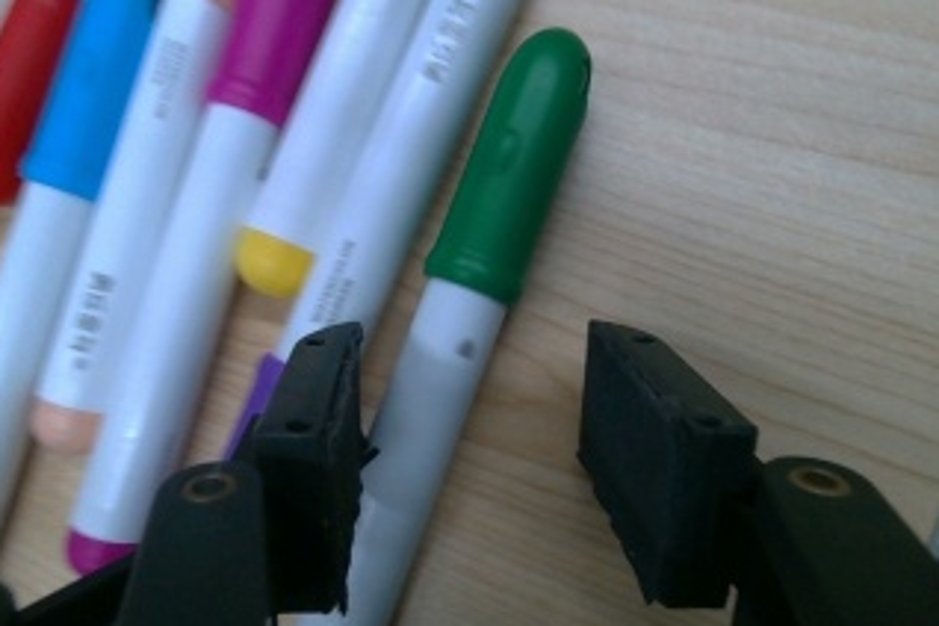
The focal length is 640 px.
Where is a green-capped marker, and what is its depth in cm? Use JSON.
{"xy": [488, 225], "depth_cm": 10.6}
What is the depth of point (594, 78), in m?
0.119
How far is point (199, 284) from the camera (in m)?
0.116
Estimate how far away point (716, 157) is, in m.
0.114
